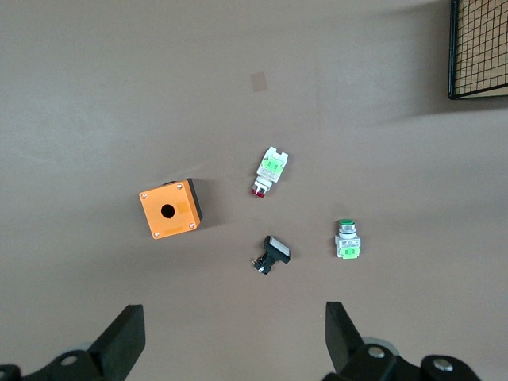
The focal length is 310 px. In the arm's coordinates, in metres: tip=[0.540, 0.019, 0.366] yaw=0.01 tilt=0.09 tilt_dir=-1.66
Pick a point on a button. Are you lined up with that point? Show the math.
Button: at (269, 167)
Going straight down, the gripper lands at: (252, 193)
Offset right in the picture ≈ 0.029 m
Offset up in the picture ≈ 0.044 m
Picture right, in the arm's axes = (cos(yaw), sin(yaw)) = (cos(0.01), sin(0.01)) = (1.000, 0.010)
Picture up, in the arm's axes = (-sin(yaw), cos(yaw)) = (-0.010, 1.000)
Move = offset right × picture right + offset up × picture up = 0.029 × (1.000, 0.010) + 0.044 × (-0.010, 1.000) = (0.029, 0.044) m
Goal = tip + move = (0.540, 0.019) + (0.029, 0.044) = (0.569, 0.063) m
Distance to move = √(0.029² + 0.044²) = 0.053 m
Lined up (within 0.02 m)? 0.053 ≥ 0.02, so no
